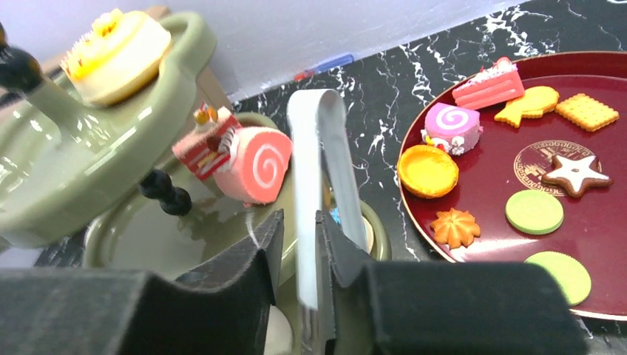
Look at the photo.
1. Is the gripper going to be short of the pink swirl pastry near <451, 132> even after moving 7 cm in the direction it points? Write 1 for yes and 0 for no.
1
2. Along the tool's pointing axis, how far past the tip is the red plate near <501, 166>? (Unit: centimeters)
14.4
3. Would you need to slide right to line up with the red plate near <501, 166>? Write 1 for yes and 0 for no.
1
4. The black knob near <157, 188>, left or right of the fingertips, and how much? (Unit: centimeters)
left by 10.7
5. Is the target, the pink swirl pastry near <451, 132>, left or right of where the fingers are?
right
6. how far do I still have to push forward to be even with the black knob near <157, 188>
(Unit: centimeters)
6.6
